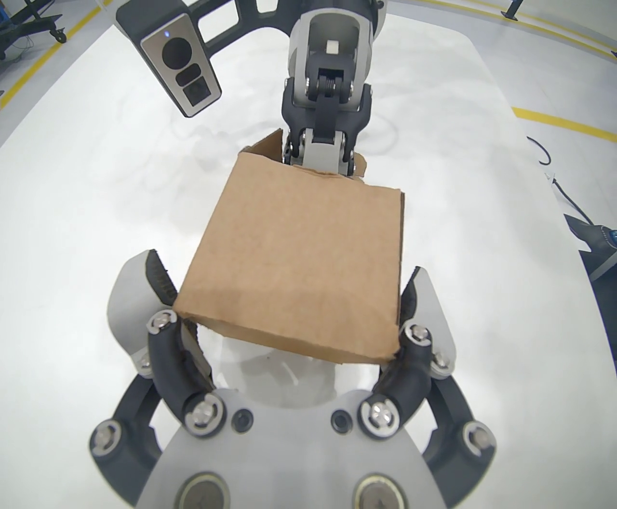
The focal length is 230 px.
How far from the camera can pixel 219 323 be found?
0.08 meters

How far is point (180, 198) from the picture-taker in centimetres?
19.7

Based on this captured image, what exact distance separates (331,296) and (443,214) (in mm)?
186

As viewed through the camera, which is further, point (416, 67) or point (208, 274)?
point (416, 67)

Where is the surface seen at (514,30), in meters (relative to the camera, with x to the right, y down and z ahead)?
(2.017, -2.099, 1.805)

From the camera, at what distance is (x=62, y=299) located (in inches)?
6.10

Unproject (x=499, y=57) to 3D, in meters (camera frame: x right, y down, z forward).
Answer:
(1.548, -1.524, 1.557)

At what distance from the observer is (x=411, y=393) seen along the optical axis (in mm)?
66

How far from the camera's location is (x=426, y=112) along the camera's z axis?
0.28 meters

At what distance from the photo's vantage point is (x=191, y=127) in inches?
9.13

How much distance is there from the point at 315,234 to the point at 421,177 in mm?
192

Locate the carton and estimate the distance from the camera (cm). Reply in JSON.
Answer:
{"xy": [294, 261], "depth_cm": 9.1}

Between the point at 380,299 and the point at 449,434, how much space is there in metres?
0.05

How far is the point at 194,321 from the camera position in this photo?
0.09m

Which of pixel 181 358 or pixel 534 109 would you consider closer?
pixel 181 358

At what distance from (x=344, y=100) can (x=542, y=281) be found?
0.763 feet

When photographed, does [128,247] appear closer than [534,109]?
Yes

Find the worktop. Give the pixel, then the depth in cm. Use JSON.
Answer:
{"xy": [97, 202], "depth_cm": 18.9}

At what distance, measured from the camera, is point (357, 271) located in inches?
3.61
